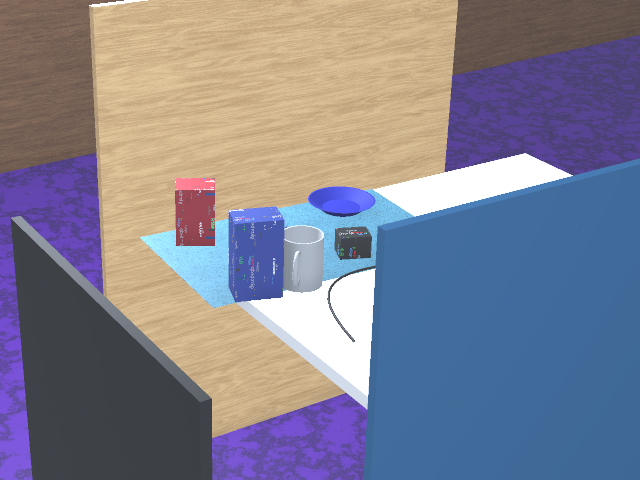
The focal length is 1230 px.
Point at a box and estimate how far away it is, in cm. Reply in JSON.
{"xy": [255, 253], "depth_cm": 233.3}
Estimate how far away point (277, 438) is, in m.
3.348
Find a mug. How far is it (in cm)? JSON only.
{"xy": [303, 258], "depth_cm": 237.9}
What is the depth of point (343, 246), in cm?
253.5
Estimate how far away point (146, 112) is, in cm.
284.5
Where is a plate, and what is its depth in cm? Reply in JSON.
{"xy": [341, 200], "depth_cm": 281.7}
